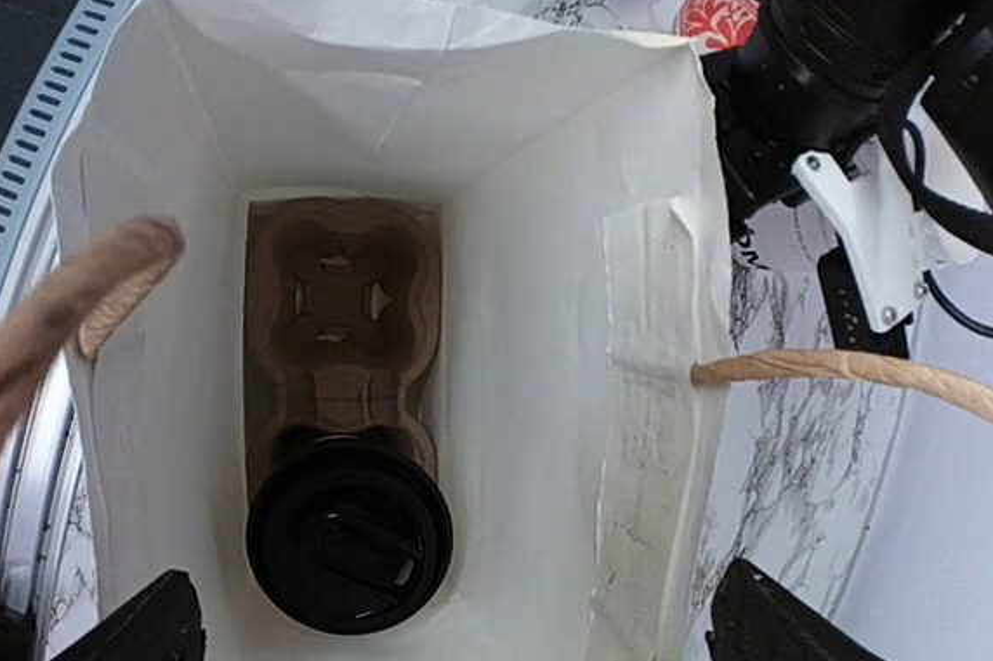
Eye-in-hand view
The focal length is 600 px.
For alignment with the round black lid, what lateral step should the arm take (centimeters)?
left 4.4 cm
Quick check: fingertips to the round black lid, along the approach axis, how far (centimeters)?
11.4 cm
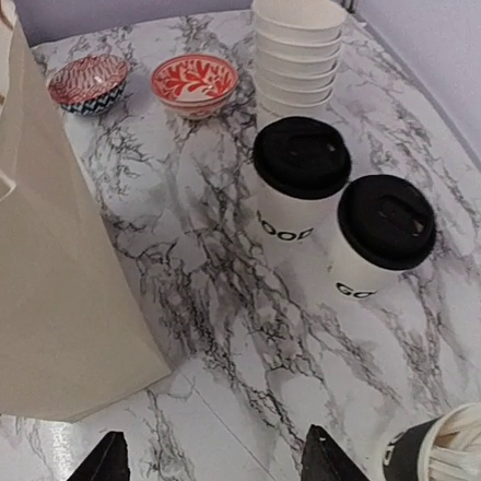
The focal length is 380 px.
For alignment with the round black lid @ (301, 153), what lateral step should the arm take (centimeters)?
right 7.6 cm
Quick check: fingertips to the round black lid @ (301, 153), along the approach axis, how far (centimeters)?
24.9 cm
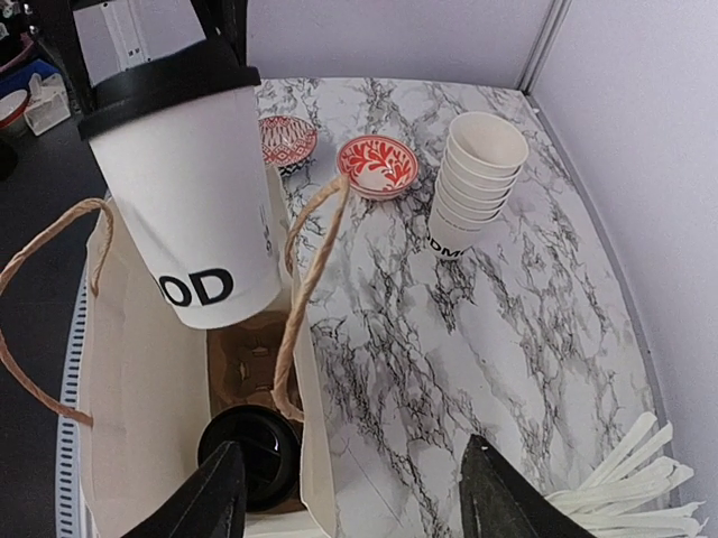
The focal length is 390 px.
For alignment with the bag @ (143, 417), what lateral step should the arm take (centimeters)?
left 13.5 cm
Quick check: fingertips to the takeout coffee cup @ (487, 145), along the approach axis, how far (centimeters)?
36.5 cm
